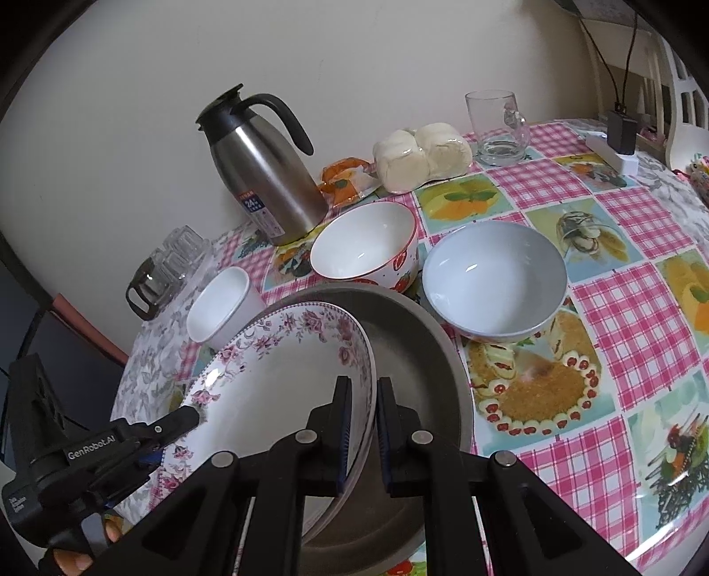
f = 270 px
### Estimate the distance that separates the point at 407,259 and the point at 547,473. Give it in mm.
Around 205 mm.

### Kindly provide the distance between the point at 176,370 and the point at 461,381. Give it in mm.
Around 433 mm.

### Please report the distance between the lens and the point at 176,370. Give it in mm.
Around 372 mm.

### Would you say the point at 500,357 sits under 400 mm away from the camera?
Yes.

